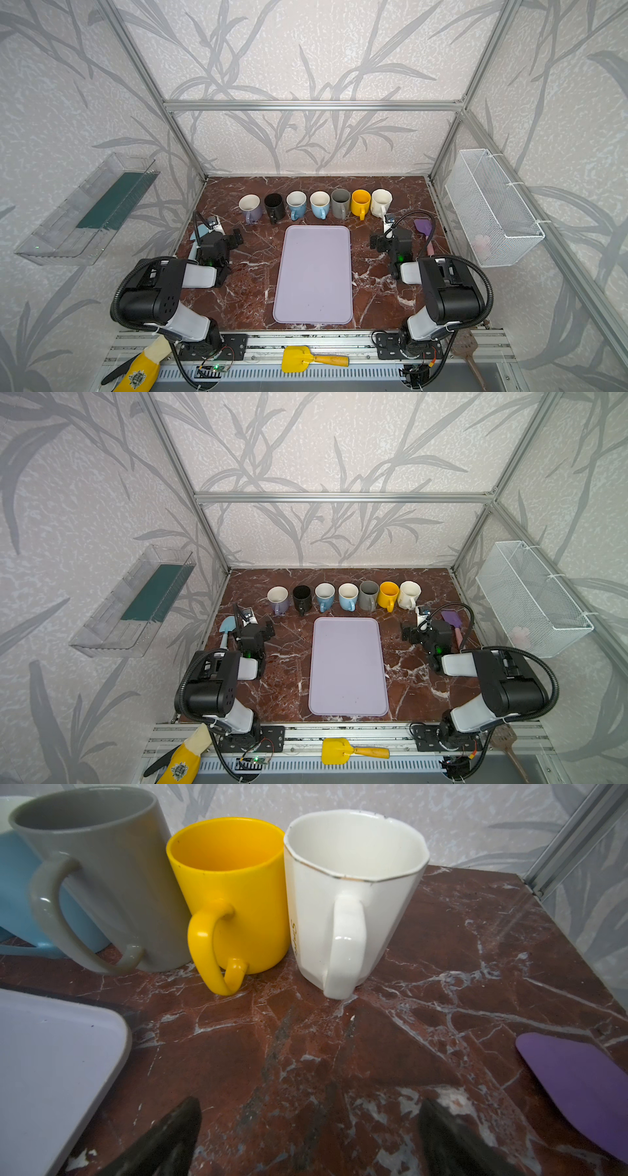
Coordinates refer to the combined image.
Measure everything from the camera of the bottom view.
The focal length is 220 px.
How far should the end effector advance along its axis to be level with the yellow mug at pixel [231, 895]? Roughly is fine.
The yellow mug at pixel [231, 895] is 84 millimeters ahead.

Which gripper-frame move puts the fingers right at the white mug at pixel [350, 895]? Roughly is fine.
It's 24 millimeters to the right, 74 millimeters up and 54 millimeters forward.

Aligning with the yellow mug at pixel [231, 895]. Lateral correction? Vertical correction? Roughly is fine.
Just 45 millimeters to the left and 70 millimeters up.

